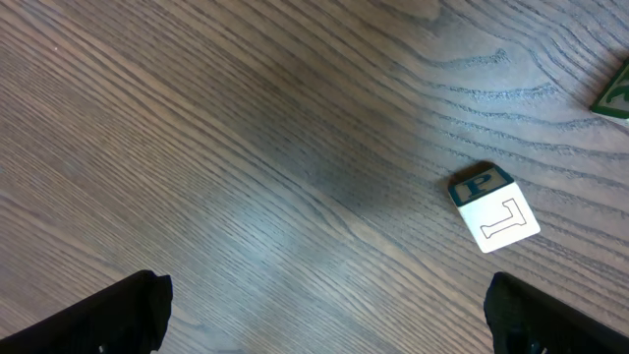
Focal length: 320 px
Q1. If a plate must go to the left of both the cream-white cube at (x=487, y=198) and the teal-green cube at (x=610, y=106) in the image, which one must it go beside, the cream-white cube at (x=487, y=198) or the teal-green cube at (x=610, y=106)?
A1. the cream-white cube

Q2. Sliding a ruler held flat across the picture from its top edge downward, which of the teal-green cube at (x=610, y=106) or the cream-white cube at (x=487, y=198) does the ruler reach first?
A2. the teal-green cube

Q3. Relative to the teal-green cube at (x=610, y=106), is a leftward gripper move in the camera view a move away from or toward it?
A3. away from

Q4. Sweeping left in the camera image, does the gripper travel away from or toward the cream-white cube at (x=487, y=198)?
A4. away from

